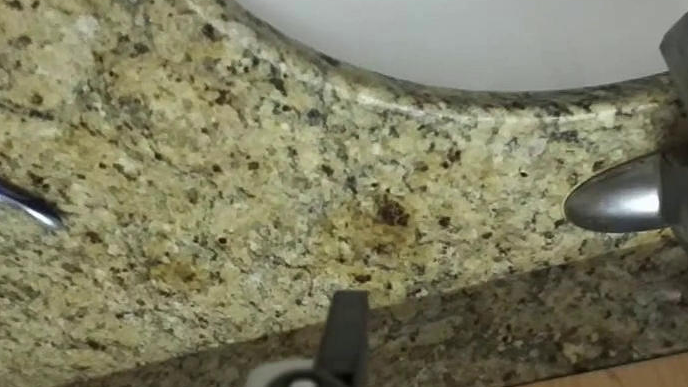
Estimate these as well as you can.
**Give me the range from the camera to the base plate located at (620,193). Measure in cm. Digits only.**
37.9

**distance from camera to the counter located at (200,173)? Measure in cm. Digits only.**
41.5

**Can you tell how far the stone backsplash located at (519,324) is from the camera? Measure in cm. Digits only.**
42.0

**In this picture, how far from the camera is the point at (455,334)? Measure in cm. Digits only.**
43.8

